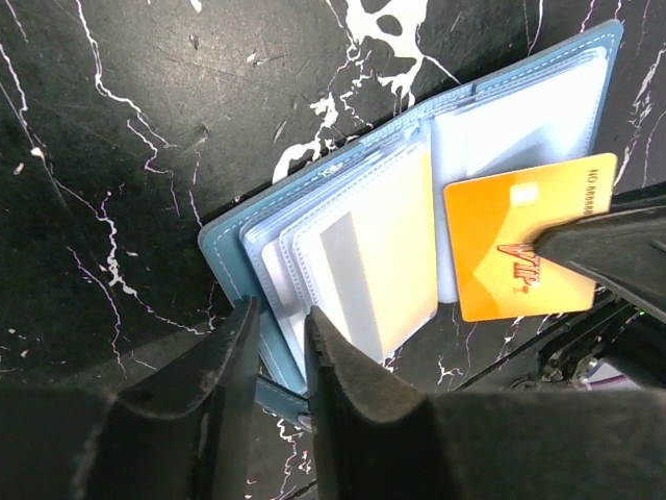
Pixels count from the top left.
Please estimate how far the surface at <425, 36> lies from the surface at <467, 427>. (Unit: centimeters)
~12.9 centimeters

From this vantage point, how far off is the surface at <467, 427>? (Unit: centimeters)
~3.3 centimeters

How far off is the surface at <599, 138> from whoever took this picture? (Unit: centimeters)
~22.9 centimeters

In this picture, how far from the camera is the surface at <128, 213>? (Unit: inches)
~4.4 inches

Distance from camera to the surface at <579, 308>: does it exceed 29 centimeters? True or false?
false

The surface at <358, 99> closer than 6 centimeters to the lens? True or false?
false

